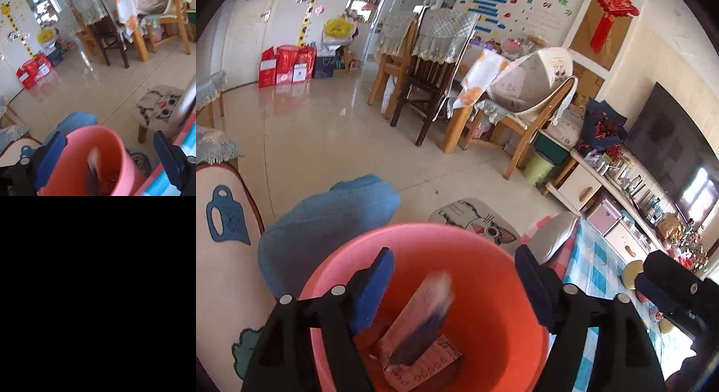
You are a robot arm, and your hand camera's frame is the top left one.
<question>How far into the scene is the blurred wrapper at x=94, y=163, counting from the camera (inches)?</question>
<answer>Somewhere near 11.3 in.</answer>
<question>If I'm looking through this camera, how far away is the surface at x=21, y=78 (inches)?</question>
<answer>The depth is 97.9 in.</answer>
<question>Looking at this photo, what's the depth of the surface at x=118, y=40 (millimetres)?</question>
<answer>About 1230 mm from the camera.</answer>
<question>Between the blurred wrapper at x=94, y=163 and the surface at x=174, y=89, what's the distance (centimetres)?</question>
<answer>Close to 50.0 cm.</answer>
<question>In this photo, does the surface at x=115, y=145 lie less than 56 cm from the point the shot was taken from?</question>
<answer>Yes.</answer>
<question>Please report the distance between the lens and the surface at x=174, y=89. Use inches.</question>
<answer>Roughly 22.2 in.</answer>
